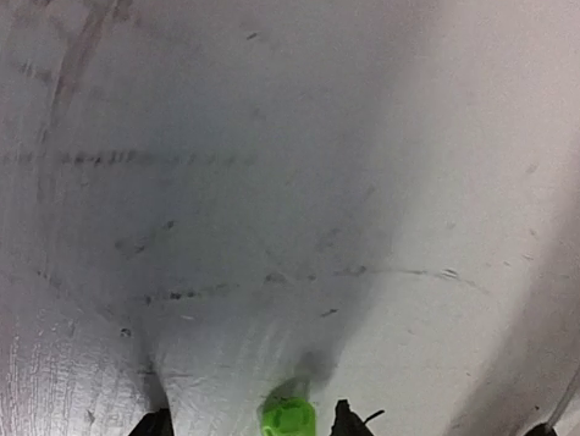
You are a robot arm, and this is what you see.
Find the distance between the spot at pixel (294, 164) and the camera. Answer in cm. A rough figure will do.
7 centimeters
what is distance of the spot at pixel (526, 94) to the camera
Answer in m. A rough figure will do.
0.08 meters
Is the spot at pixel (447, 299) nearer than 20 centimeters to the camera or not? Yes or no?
yes
